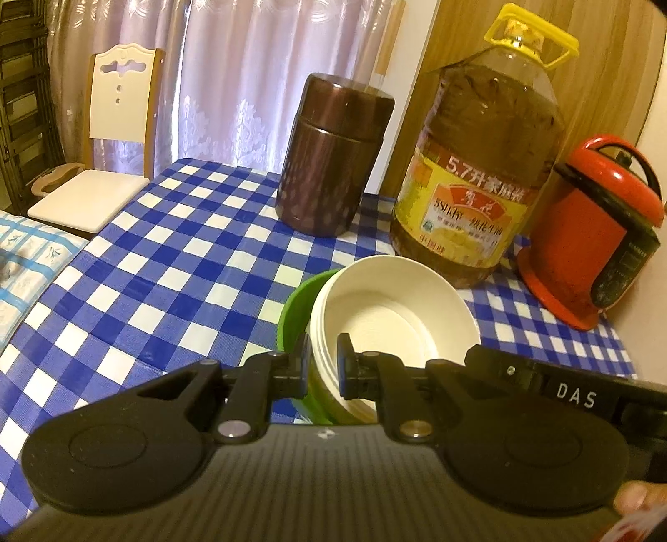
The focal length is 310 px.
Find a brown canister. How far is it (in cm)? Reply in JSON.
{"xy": [334, 154], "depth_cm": 34.3}
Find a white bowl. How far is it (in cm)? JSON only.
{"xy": [396, 317], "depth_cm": 22.1}
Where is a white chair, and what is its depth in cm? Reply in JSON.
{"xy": [119, 118], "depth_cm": 92.2}
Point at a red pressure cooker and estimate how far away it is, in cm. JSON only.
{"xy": [592, 242], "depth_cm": 30.6}
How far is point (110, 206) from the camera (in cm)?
85.5
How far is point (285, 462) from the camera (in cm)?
5.0
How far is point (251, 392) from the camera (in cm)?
7.7
